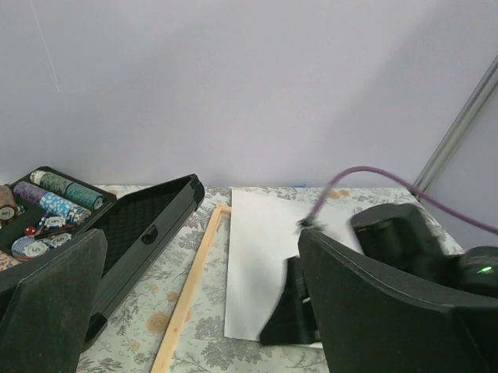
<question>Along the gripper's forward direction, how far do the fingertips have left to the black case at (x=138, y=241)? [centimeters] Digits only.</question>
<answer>14.9</answer>
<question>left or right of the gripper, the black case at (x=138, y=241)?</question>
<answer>left</answer>
